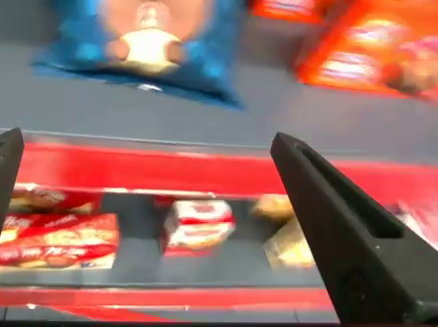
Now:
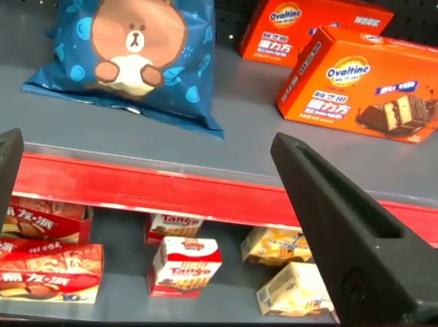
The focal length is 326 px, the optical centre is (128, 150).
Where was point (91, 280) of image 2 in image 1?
[107, 249]
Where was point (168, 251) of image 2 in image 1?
[179, 215]
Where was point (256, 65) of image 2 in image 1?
[270, 23]
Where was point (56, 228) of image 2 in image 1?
[68, 199]
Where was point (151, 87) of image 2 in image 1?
[169, 63]
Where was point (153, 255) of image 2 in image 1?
[164, 217]
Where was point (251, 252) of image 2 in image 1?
[258, 205]
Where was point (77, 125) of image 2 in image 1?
[92, 107]
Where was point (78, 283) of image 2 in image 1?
[95, 252]
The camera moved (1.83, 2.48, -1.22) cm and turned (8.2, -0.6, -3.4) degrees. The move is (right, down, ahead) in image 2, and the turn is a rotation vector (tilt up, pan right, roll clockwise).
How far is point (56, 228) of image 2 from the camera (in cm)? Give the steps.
Same point in image 1: (68, 199)
Lens distortion: small
With the camera's turn undone = (68, 199) rotated by (-8.2, 0.6, 3.4) degrees = (65, 244)
Disparity in y = 244 - 228 = 16 px
Pixels from centre = 244 - 150 = 94 px
Depth = (focal length * move down - pixels from centre * move ahead) / disparity = (326 * 2.48 - 94 * (-1.22)) / 16 = (808.48 - (-114.68)) / 16 = 923.16 / 16 = 57.7 cm
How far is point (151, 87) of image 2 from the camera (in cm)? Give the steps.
Same point in image 1: (169, 63)
Lens distortion: small
With the camera's turn undone = (169, 63) rotated by (-8.2, 0.6, 3.4) degrees = (175, 114)
Disparity in y = 114 - 87 = 27 px
Pixels from centre = 114 - 150 = -36 px
Depth = (focal length * move down - pixels from centre * move ahead) / disparity = (326 * 2.48 - (-36) * (-1.22)) / 27 = (808.48 - 43.92) / 27 = 764.56 / 27 = 28.3 cm
